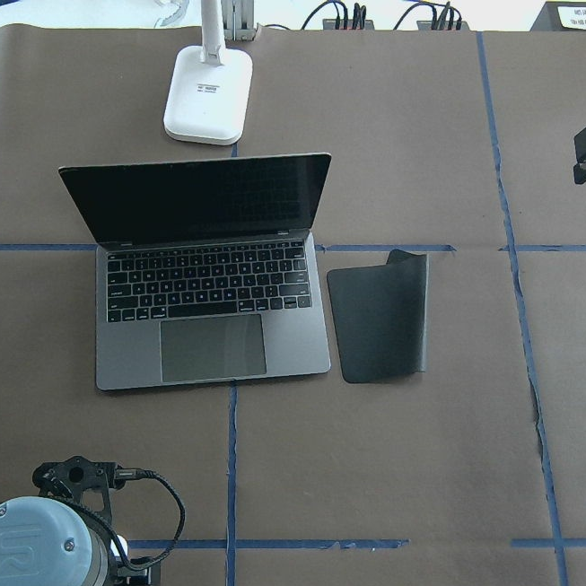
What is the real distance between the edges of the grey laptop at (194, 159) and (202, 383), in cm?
33.7
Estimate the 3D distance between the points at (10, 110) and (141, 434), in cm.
55.6
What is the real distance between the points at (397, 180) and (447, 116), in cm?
14.8
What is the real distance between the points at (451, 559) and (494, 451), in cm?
14.4
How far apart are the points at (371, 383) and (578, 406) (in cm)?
27.1
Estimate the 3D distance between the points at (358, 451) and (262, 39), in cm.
68.1
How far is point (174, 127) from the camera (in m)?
0.95
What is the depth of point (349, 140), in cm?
96.9
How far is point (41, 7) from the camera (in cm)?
119.5
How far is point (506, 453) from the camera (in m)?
0.79
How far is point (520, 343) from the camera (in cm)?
85.2
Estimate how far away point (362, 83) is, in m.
1.00
